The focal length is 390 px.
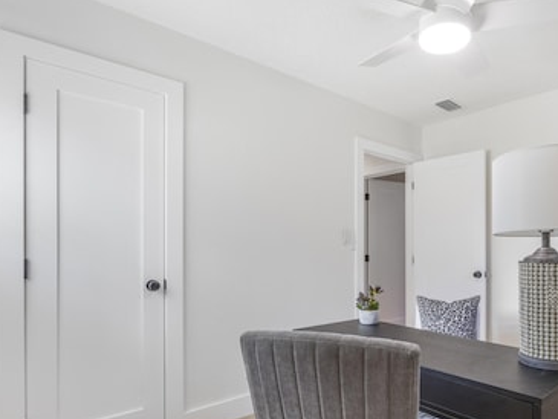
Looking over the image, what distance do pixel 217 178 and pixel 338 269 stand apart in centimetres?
122

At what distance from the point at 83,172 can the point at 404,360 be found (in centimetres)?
200

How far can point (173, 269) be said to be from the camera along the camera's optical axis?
2.49 metres

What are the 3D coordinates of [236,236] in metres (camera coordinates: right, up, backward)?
(-0.25, -0.19, -2.75)

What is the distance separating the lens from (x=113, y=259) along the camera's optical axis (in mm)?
2357

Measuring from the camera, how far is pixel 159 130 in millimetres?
2541

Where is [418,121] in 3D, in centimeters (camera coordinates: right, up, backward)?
(141, 87, -384)

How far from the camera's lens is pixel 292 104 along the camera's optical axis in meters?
3.08

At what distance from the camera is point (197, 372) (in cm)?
253

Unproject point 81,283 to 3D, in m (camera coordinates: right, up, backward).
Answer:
(-0.98, -0.40, -2.27)

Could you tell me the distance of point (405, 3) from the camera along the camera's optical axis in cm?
160

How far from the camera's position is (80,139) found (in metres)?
2.32

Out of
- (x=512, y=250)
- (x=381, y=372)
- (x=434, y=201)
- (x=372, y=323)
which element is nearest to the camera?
(x=381, y=372)

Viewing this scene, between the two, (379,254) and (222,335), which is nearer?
(222,335)

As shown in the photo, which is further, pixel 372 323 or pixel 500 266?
pixel 500 266

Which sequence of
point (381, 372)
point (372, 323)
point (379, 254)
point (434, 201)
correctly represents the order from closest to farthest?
1. point (381, 372)
2. point (372, 323)
3. point (434, 201)
4. point (379, 254)

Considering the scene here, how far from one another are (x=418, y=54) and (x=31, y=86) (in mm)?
2123

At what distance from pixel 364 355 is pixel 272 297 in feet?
6.55

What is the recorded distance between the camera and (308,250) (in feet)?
10.0

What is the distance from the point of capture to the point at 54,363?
217 centimetres

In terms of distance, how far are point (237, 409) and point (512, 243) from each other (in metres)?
2.49

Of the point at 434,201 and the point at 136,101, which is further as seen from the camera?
the point at 434,201

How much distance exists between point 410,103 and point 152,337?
2.69m
